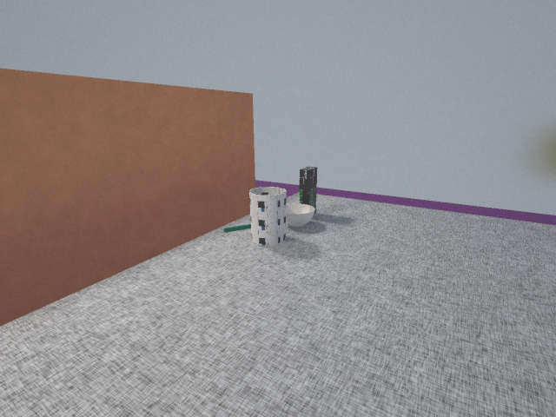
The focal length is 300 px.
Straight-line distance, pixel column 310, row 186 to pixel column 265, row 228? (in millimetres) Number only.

325

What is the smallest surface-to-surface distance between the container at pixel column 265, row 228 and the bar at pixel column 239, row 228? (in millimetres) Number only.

62

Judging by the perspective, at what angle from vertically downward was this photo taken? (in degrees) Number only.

73

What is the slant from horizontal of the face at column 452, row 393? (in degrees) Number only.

0

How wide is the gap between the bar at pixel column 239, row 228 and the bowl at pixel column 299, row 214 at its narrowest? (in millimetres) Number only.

93

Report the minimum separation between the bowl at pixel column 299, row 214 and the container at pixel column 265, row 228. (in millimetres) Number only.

49

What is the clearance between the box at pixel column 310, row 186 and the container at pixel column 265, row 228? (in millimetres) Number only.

192

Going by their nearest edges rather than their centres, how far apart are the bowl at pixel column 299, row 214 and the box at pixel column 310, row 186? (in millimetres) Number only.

17

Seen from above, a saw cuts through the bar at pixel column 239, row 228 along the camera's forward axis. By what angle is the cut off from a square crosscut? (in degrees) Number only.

25

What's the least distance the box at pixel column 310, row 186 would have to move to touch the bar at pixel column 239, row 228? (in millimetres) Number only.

194

